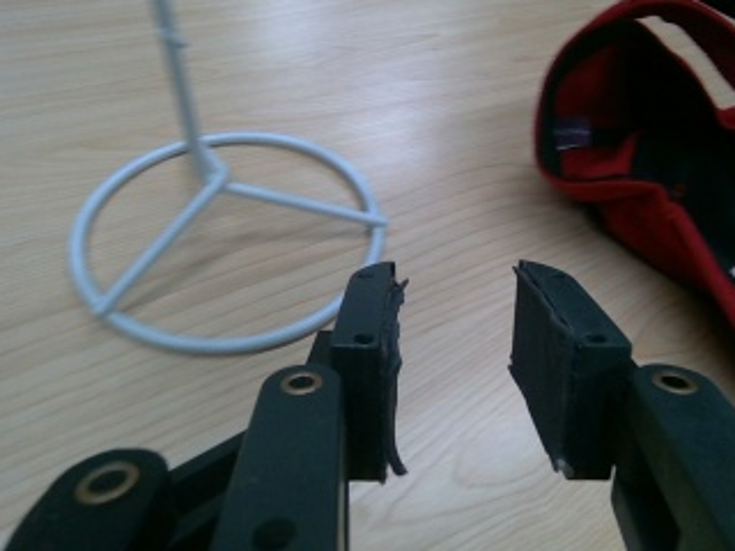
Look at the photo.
How far is the spot at [194, 494] from me, looking through this camera in centimeters? Say it as you would aloud.
Answer: six centimetres
How far is the wooden desk at [19, 104] from me, looking through this camera in centimeters? Say it as you would aloud.
Answer: twenty-nine centimetres
Give an estimate of the distance between the wooden desk at [19, 104] and the spot at [164, 90]. (Unit: centimeters) Say it as you would aloud.
Answer: eight centimetres
